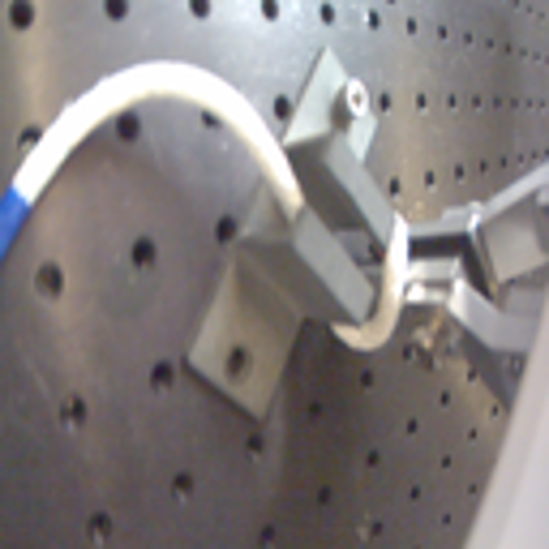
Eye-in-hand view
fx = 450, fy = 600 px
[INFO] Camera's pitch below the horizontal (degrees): 54
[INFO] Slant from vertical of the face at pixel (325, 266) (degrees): 89
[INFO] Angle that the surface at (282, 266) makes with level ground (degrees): 88
